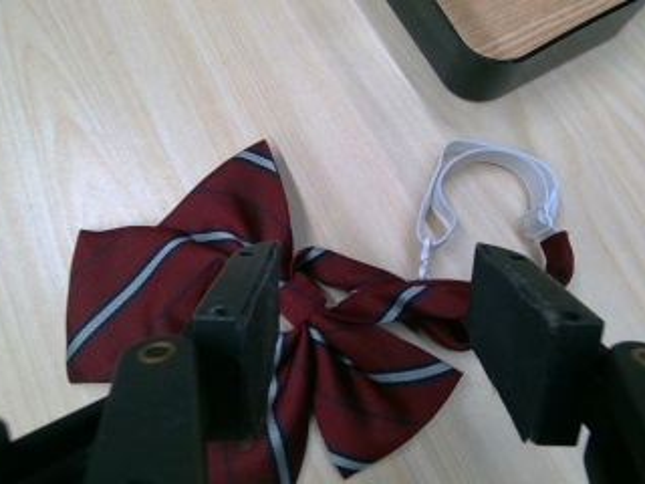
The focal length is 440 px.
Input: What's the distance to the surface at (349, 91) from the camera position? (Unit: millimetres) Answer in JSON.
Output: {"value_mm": 198}
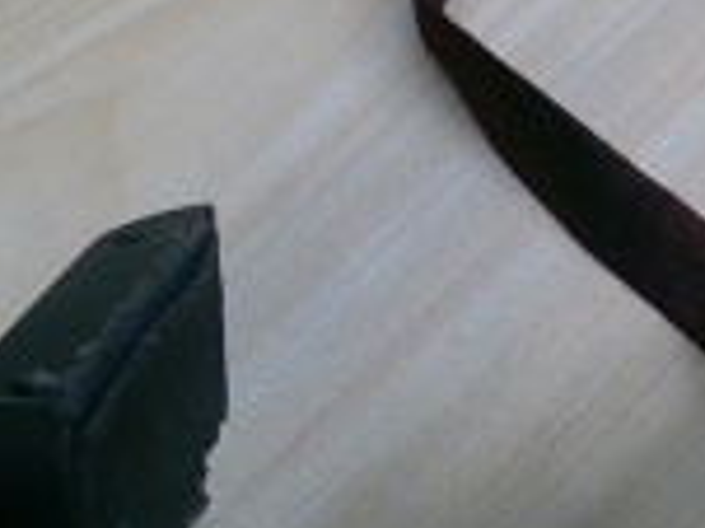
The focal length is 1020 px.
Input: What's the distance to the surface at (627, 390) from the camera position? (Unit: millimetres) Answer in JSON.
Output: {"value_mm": 135}
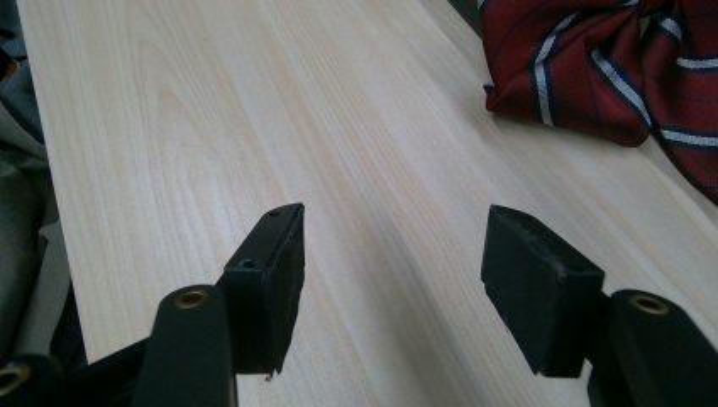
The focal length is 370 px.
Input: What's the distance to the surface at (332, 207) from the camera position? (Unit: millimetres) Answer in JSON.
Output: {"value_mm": 167}
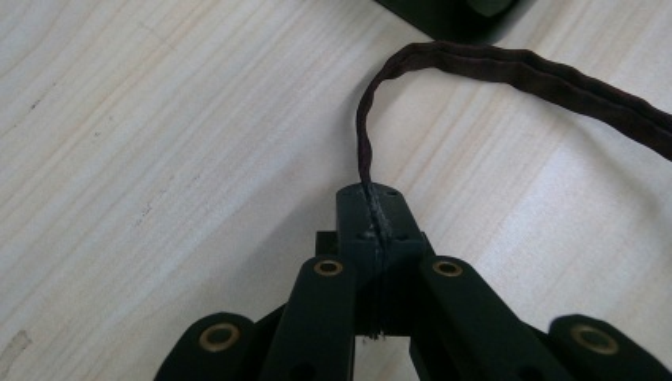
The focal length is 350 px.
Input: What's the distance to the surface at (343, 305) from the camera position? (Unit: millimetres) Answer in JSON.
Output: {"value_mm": 62}
